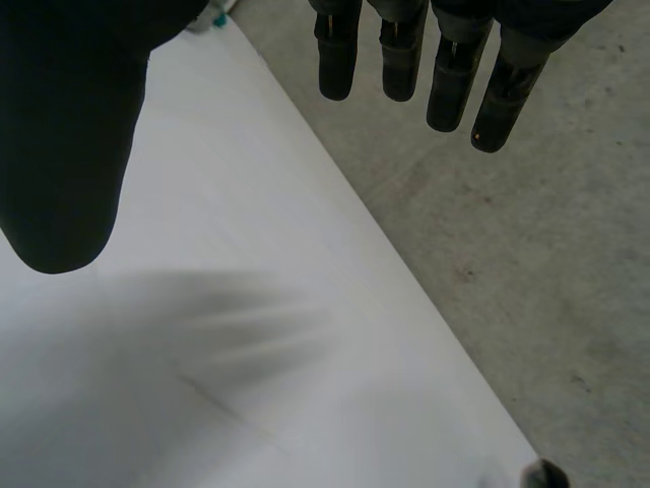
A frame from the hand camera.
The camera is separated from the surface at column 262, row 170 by 45.6 centimeters.
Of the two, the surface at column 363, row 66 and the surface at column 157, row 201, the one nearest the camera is the surface at column 157, row 201.
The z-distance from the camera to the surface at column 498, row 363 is 60.3 centimeters.
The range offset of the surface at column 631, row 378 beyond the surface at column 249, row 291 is 23.0 centimeters.
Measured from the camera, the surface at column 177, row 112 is 38.5 centimeters away.
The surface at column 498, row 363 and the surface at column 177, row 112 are 55.6 centimeters apart.
